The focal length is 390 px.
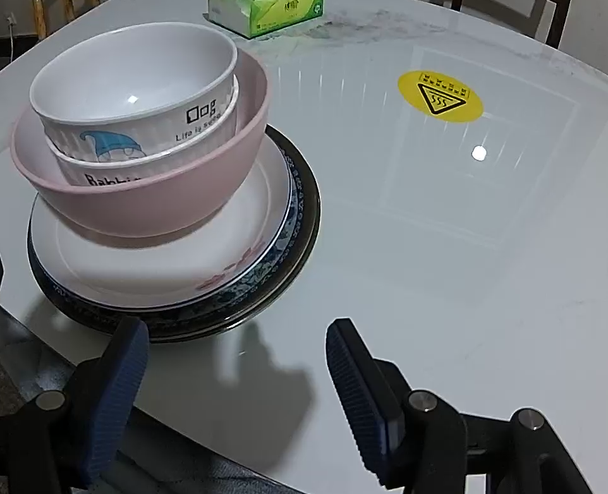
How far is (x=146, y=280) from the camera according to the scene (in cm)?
21.6

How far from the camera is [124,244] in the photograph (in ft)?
0.746

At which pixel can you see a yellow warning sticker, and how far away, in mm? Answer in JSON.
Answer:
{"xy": [442, 96], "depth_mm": 376}

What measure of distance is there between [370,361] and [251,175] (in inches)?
7.43

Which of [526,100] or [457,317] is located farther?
[526,100]

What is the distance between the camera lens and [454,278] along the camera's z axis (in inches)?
9.81

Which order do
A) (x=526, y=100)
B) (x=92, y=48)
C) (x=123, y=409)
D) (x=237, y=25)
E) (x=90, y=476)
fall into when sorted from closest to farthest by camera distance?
(x=90, y=476) < (x=123, y=409) < (x=92, y=48) < (x=526, y=100) < (x=237, y=25)

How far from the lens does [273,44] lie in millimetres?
423

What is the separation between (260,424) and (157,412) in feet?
0.185

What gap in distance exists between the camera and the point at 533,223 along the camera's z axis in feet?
0.925

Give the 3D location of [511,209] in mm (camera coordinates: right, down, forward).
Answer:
(174, -28, 289)

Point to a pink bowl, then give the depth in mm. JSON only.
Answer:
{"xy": [153, 201], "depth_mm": 163}

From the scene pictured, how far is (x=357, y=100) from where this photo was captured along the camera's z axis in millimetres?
359

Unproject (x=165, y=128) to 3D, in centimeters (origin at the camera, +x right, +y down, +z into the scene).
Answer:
(-5.9, -5.2, 15.5)

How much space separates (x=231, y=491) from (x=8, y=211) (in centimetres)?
28.1

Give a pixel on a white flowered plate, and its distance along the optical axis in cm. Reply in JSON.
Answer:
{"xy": [127, 275], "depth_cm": 21.6}

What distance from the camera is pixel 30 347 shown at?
0.793 feet

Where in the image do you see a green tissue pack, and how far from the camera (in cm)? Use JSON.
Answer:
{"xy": [267, 0], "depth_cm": 40.5}

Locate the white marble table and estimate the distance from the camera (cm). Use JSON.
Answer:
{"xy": [525, 289], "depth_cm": 24.7}

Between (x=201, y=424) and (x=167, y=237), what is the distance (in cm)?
11.7

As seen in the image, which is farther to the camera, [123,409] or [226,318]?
[226,318]

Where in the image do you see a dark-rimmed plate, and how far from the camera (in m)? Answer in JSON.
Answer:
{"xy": [299, 238], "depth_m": 0.229}

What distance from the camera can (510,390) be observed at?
20.5 cm
